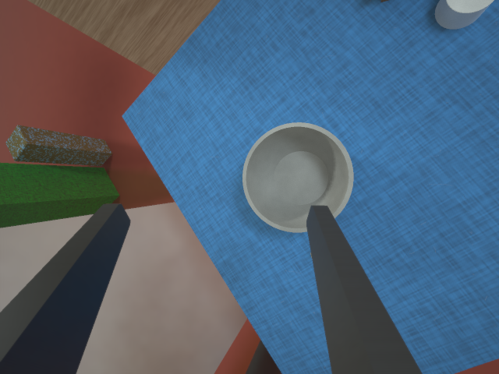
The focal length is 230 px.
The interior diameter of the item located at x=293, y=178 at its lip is 10 centimetres.
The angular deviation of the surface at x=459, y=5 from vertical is 90°.
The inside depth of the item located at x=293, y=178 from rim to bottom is 5 centimetres.
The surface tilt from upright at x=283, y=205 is 35°.
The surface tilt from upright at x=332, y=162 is 31°.
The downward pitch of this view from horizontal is 70°.
